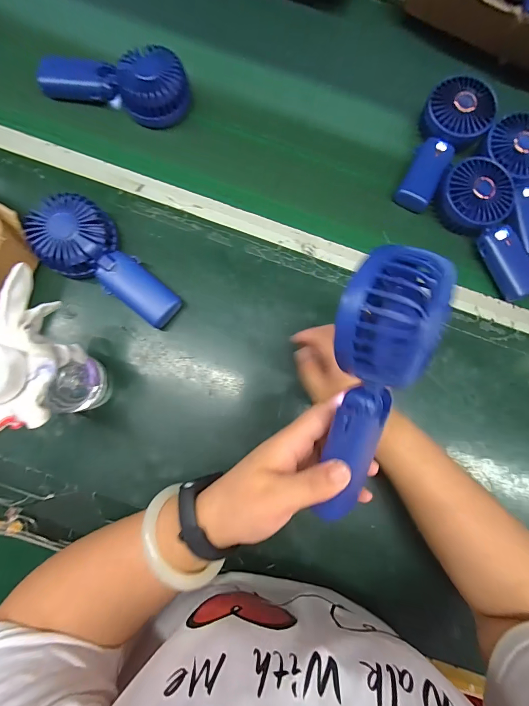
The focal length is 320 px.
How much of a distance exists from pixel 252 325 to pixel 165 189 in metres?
0.210

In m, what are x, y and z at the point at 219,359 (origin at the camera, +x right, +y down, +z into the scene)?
(-0.053, 0.007, 0.384)

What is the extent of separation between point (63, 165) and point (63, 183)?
2.8 cm

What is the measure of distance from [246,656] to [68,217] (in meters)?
0.414

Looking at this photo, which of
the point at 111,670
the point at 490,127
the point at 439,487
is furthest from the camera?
the point at 490,127

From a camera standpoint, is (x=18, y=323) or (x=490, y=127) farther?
(x=490, y=127)

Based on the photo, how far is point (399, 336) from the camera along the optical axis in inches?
7.09

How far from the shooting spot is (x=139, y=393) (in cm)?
37.6

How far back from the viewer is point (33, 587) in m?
0.255

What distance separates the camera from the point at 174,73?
39.6cm

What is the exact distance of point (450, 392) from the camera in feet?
1.280

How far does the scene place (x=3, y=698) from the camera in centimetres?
18.9

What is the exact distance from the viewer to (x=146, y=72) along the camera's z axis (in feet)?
1.275

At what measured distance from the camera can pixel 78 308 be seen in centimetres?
38.2

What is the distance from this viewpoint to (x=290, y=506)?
20.1 cm

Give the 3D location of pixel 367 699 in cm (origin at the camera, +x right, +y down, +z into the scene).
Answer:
(6.0, 20.4, 19.0)

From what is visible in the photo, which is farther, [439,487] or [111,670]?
[439,487]

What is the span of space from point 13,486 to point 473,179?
0.630 metres

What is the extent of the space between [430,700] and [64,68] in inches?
26.70

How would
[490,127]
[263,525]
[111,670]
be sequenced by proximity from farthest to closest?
[490,127] → [111,670] → [263,525]

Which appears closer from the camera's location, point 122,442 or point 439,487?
point 439,487

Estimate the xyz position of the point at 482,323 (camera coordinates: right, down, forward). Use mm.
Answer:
(270, -37, 402)

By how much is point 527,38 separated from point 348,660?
72.1 cm
